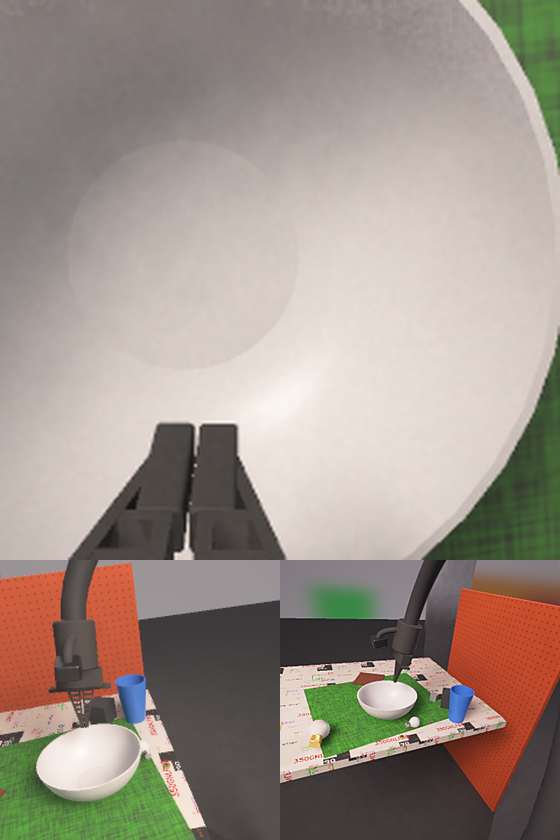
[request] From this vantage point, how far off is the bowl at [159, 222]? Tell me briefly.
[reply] Looks like 21.2cm.
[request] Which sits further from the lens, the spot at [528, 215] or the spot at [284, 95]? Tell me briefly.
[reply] Farther: the spot at [284, 95]
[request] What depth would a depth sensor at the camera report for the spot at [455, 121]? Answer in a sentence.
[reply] I'd say 18.0cm.
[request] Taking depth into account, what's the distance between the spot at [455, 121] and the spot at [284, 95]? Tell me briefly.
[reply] Roughly 5.2cm in a straight line.
